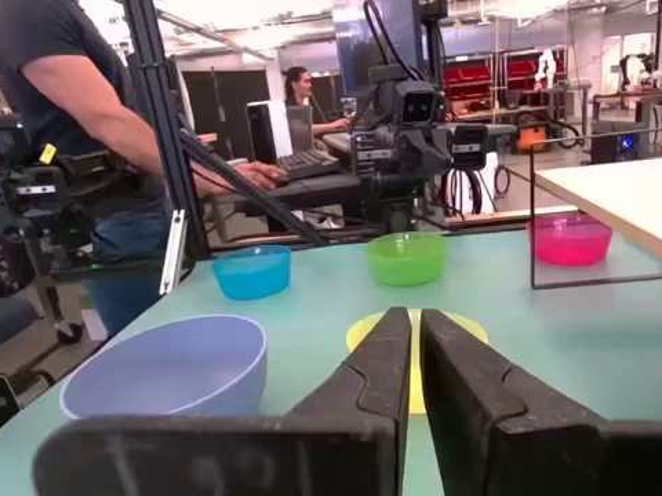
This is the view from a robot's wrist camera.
Along the camera's viewing axis, the spot at (231, 364) is 441 millimetres out.
The z-distance from the camera to the spot at (265, 397) is 432 millimetres.
The spot at (265, 397) lies at a distance from the spot at (606, 28) of about 4345 millimetres.
The estimated depth of the spot at (320, 317) from the camera is 572 millimetres.
The spot at (606, 28) sits 3482 millimetres from the camera.
